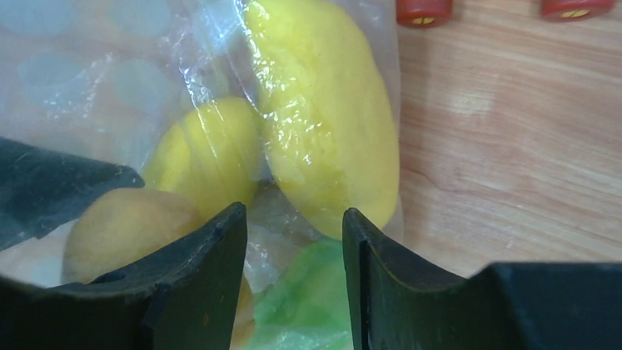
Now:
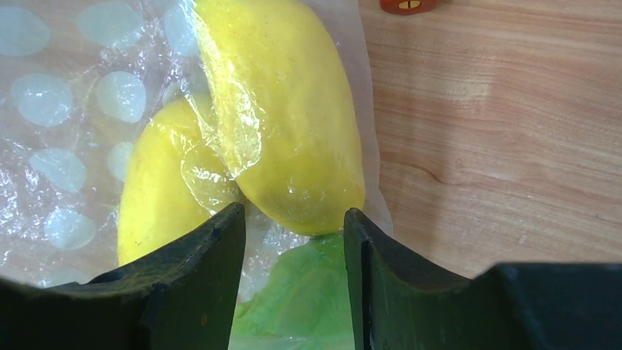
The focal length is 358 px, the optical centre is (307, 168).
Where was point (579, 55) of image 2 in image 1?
[574, 80]
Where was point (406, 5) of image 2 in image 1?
[420, 21]
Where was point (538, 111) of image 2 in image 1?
[533, 128]
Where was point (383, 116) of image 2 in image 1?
hidden
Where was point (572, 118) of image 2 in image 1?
[563, 137]
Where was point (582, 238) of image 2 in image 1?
[563, 246]
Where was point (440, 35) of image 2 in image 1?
[448, 50]
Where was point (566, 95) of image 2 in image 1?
[560, 116]
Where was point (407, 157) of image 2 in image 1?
[410, 163]
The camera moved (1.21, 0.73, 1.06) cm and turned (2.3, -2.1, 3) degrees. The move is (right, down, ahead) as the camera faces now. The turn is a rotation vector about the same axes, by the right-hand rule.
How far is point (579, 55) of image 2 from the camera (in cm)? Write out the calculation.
Same point in image 1: (574, 80)
Lens distortion: small
Without the rotation = (574, 80) rotated by (-2.3, 2.1, -3) degrees = (587, 78)
Disparity in y = 78 − 55 = 23 px
Pixels from centre = 78 − 168 = -90 px
Depth = (focal length × move down − pixels from centre × move ahead) / disparity = (358 × 0.73 − (-90) × 1.06) / 23 = (261.34 − (-95.4)) / 23 = 356.74 / 23 = 15.5 cm
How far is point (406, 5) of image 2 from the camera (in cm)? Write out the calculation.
Same point in image 1: (420, 21)
Lens distortion: small
Without the rotation = (420, 21) rotated by (-2.3, 2.1, -3) degrees = (425, 30)
Disparity in y = 30 − 5 = 25 px
Pixels from centre = 30 − 168 = -138 px
Depth = (focal length × move down − pixels from centre × move ahead) / disparity = (358 × 0.73 − (-138) × 1.06) / 25 = (261.34 − (-146.28)) / 25 = 407.62 / 25 = 16.3 cm
